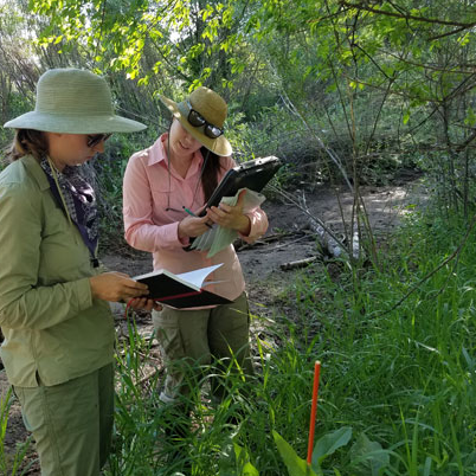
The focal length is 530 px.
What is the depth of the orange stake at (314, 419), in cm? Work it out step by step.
Opposite edges: (317, 361), (309, 465)
True size ≈ 23.5 cm
Size in the image = sqrt((317 - 309)^2 + (465 - 361)^2) = 104 px
Distance = focal length * true size / size in the image = 530 * 23.5 / 104 = 119.8 cm
